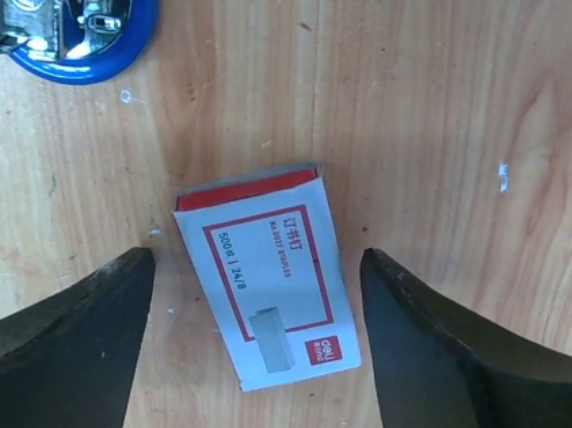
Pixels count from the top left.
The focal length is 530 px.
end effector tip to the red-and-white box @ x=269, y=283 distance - 0.3 in
